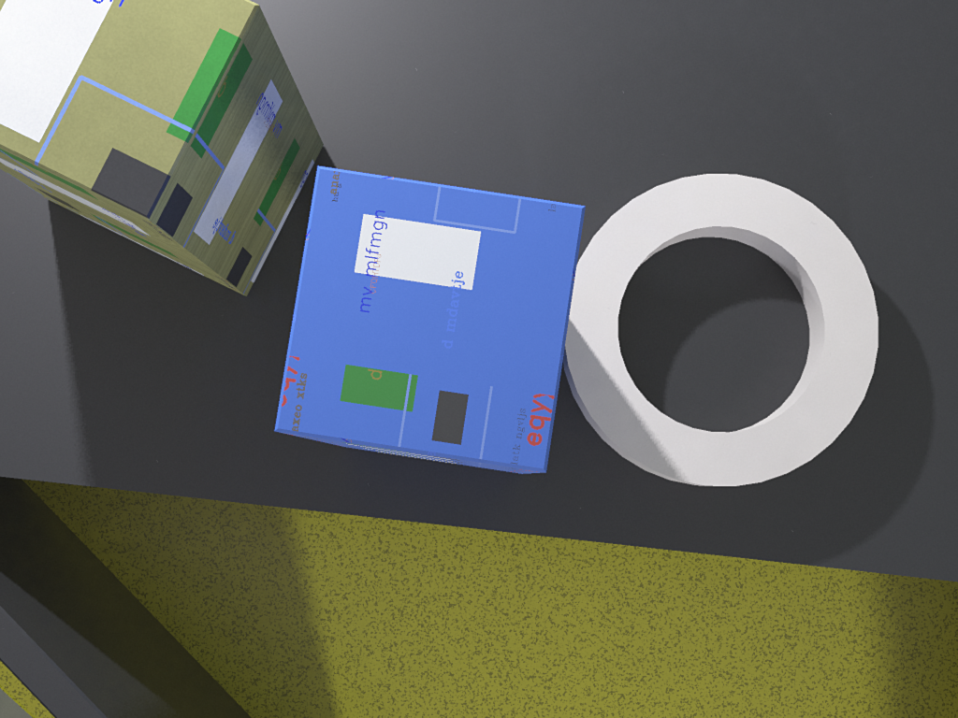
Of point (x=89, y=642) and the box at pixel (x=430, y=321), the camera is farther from point (x=89, y=642).
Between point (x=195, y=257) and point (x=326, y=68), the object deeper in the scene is point (x=326, y=68).
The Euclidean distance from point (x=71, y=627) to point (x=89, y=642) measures 1.0 centimetres.
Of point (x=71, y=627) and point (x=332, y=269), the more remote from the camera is point (x=71, y=627).
